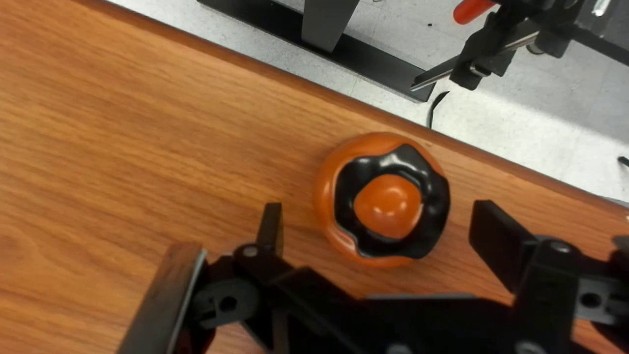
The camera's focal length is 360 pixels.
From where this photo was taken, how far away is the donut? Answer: Approximately 170 mm.
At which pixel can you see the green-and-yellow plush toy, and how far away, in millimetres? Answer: Can't see any green-and-yellow plush toy.
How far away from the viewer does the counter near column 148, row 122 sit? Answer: Approximately 184 mm.
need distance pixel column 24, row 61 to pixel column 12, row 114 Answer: Approximately 27 mm.
